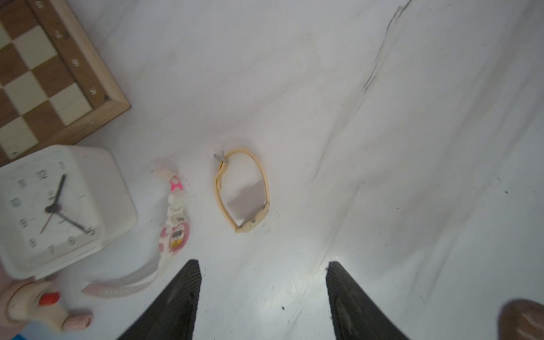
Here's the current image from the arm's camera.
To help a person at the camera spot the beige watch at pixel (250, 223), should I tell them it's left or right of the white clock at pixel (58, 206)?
Right.
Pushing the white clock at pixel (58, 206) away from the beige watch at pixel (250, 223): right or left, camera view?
Left.
